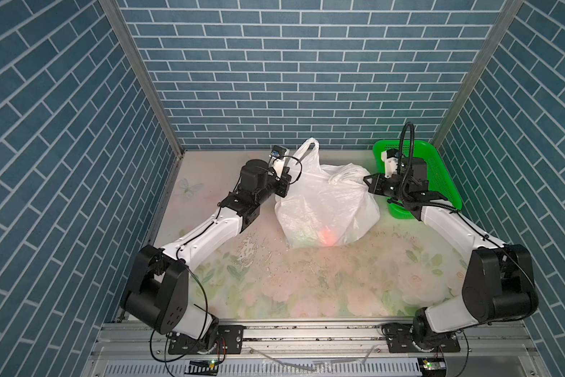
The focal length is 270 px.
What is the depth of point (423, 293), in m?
0.843
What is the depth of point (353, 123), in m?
1.160
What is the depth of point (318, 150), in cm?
83.4
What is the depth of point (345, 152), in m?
1.260
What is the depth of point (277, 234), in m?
0.975
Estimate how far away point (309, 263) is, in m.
0.900
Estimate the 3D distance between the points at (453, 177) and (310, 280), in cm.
75.1
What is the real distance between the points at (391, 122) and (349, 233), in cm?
55.3
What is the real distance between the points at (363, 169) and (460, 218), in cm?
35.9
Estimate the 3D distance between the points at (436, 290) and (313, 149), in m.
0.599
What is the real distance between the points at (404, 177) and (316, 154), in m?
0.268
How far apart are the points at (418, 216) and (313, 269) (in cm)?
39.6
